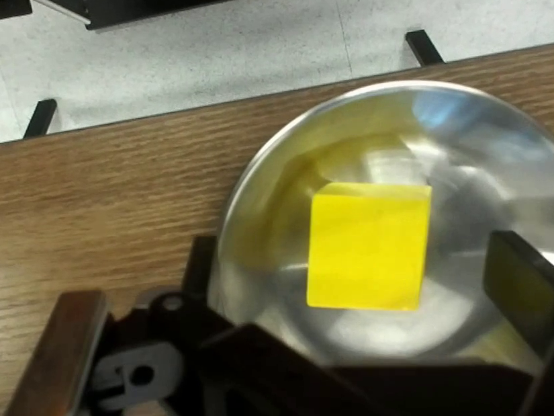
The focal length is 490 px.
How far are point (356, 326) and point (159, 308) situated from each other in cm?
11.2

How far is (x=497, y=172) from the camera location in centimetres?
18.7

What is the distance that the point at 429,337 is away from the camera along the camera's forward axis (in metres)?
0.203

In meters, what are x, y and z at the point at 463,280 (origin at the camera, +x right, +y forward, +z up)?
(0.074, 0.200, -0.029)

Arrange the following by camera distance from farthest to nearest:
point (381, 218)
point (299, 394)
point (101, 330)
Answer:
1. point (381, 218)
2. point (101, 330)
3. point (299, 394)

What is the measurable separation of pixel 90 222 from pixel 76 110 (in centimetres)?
76.0

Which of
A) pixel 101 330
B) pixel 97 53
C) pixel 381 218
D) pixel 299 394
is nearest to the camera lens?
pixel 299 394

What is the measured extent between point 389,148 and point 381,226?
0.123ft

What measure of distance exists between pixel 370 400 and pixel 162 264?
13.9 cm

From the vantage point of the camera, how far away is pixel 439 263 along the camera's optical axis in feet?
0.651

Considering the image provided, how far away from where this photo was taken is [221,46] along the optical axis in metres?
0.860

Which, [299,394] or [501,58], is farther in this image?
[501,58]

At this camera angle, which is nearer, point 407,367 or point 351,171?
point 407,367

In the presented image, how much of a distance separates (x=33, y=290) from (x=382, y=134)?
15.6cm

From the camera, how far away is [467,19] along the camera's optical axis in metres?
0.858

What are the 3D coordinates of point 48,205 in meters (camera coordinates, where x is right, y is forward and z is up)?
(-0.093, 0.198, 0.001)

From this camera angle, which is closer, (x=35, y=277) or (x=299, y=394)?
(x=299, y=394)

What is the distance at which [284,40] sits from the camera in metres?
0.860

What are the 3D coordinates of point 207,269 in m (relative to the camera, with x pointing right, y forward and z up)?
(-0.019, 0.132, -0.016)

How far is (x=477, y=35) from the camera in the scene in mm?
863

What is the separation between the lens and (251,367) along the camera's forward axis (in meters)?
0.087

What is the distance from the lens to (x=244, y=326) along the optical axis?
0.099 metres

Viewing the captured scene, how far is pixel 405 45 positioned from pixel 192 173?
2.523ft
